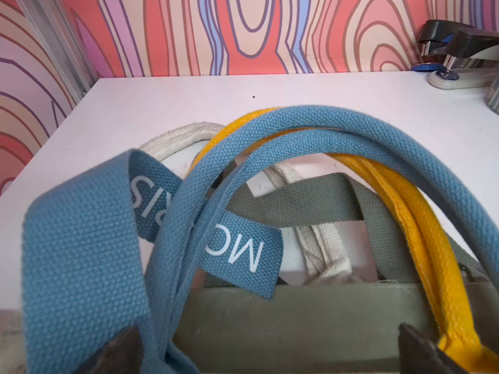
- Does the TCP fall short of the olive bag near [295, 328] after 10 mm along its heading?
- yes
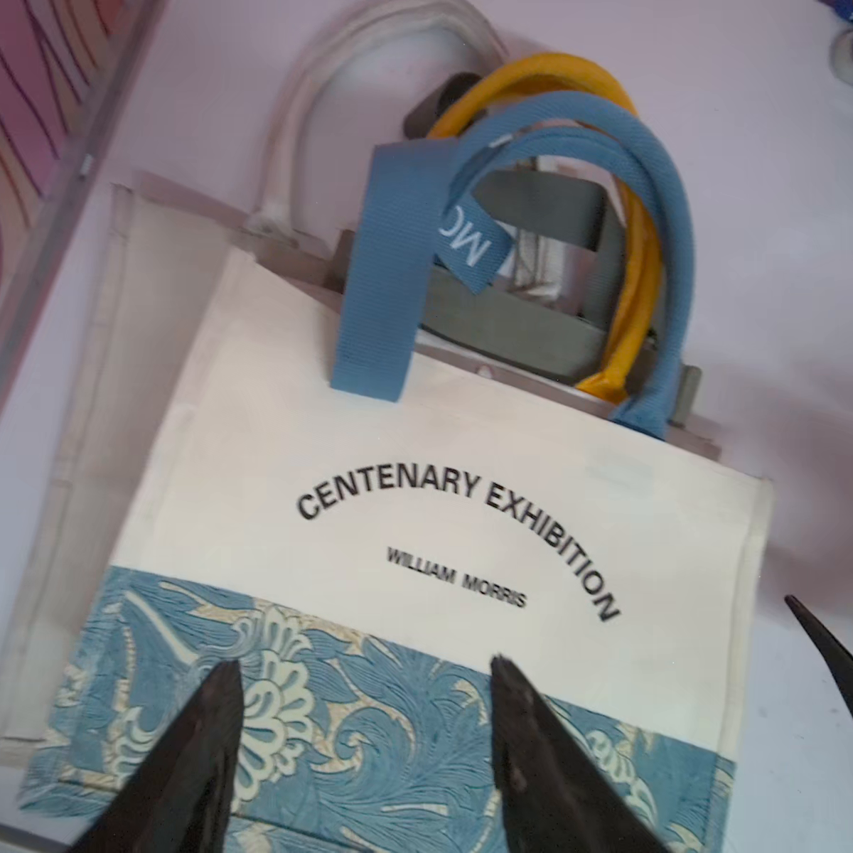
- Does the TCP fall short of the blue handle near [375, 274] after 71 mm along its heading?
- yes
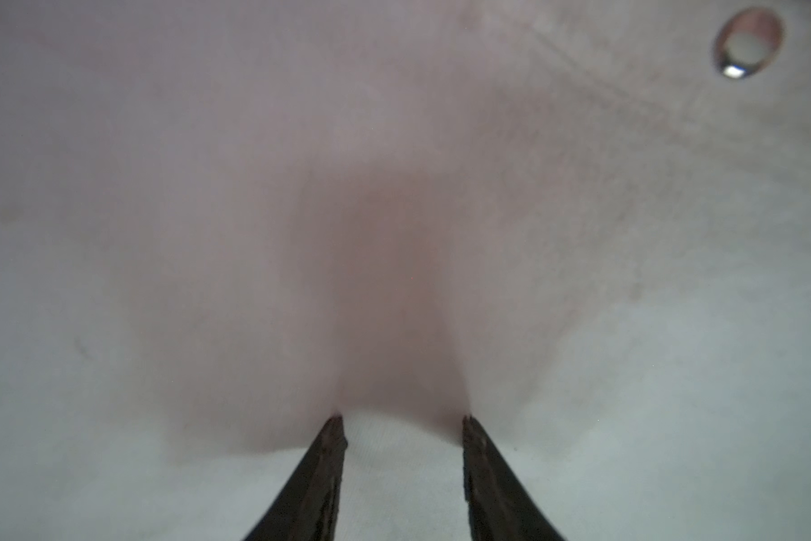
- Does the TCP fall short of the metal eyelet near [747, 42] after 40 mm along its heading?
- no
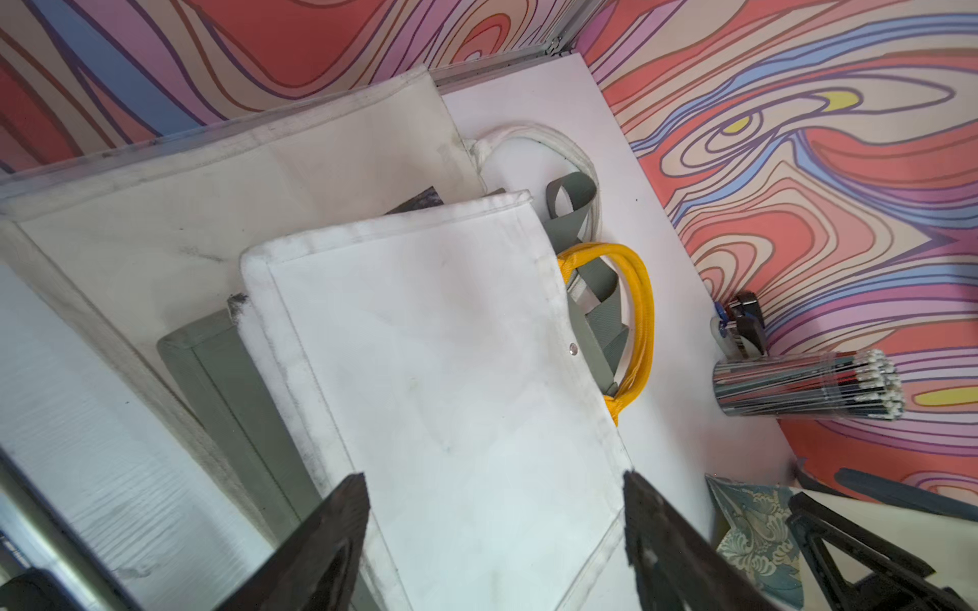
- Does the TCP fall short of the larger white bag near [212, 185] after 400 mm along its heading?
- no
